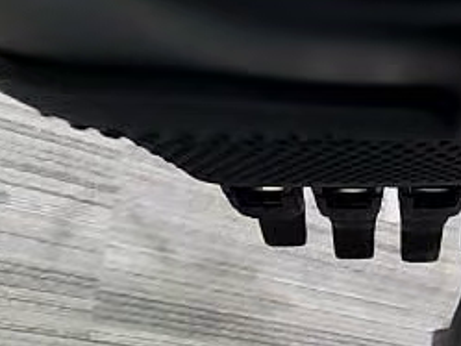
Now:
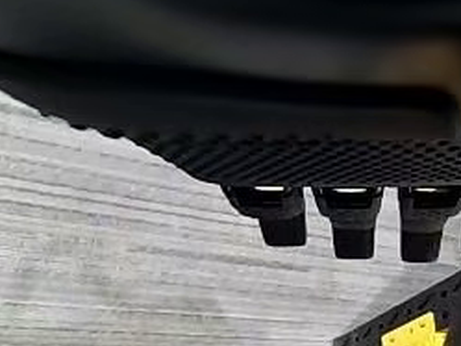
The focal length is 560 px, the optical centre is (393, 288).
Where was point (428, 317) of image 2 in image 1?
out of view
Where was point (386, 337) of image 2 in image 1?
out of view
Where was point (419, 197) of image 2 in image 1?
on the gripper
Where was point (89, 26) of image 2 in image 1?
on the gripper
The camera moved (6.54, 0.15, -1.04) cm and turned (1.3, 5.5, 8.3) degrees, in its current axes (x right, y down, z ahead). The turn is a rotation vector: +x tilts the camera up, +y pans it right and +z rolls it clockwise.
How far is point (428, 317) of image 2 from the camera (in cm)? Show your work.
In image 1: out of view, so can't triangulate
Depth ≈ 53.2 cm
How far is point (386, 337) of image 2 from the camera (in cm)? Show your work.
In image 1: out of view, so can't triangulate
Depth ≈ 58.7 cm
